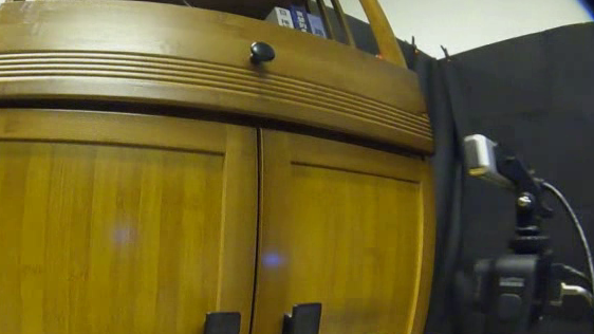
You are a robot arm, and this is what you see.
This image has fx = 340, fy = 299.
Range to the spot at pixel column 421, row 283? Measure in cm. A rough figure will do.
about 41 centimetres
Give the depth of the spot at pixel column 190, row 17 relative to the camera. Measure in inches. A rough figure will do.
about 13 inches
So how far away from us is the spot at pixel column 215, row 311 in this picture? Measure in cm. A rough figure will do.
about 26 centimetres
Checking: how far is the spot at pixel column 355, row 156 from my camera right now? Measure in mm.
about 389 millimetres
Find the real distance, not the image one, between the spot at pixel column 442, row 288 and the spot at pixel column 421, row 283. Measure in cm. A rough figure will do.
about 59 centimetres
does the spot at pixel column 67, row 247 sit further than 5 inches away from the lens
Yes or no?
yes
